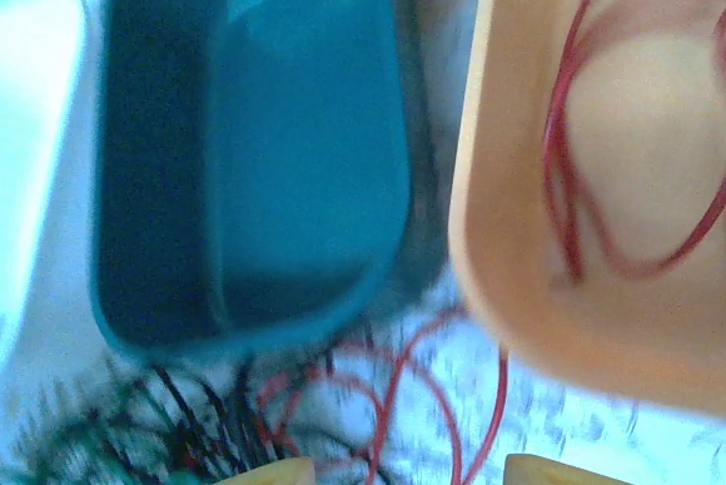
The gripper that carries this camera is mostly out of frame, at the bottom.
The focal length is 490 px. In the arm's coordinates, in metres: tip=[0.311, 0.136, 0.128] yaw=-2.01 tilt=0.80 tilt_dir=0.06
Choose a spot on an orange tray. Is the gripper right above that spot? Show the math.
Orange tray: at (651, 320)
Going straight down, the gripper lands at: (533, 445)
Offset right in the image ≈ 0.048 m
Offset up in the image ≈ 0.044 m
Image right, in the arm's axes = (cos(yaw), sin(yaw)) = (cos(-2.01), sin(-2.01)) = (-0.425, -0.905)
Image up, in the arm's axes = (-sin(yaw), cos(yaw)) = (0.905, -0.425)
Move = offset right × image right + offset up × image up = 0.048 × (-0.425, -0.905) + 0.044 × (0.905, -0.425) = (0.019, -0.062) m
New position = tip + move = (0.311, 0.136) + (0.019, -0.062) = (0.330, 0.074) m
Length of the move = √(0.019² + (-0.062)²) = 0.065 m
Lined up (within 0.02 m)? 0.065 ≥ 0.02, so no
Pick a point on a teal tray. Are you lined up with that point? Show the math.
Teal tray: at (301, 157)
Going straight down, the gripper lands at: (533, 445)
Offset right in the image ≈ -0.111 m
Offset up in the image ≈ 0.149 m
Image right, in the arm's axes = (cos(yaw), sin(yaw)) = (cos(-2.01), sin(-2.01)) = (-0.425, -0.905)
Image up, in the arm's axes = (-sin(yaw), cos(yaw)) = (0.905, -0.425)
Move = offset right × image right + offset up × image up = -0.111 × (-0.425, -0.905) + 0.149 × (0.905, -0.425) = (0.182, 0.037) m
New position = tip + move = (0.311, 0.136) + (0.182, 0.037) = (0.493, 0.173) m
Length of the move = √(0.182² + 0.037²) = 0.186 m
Lined up (within 0.02 m)? 0.186 ≥ 0.02, so no
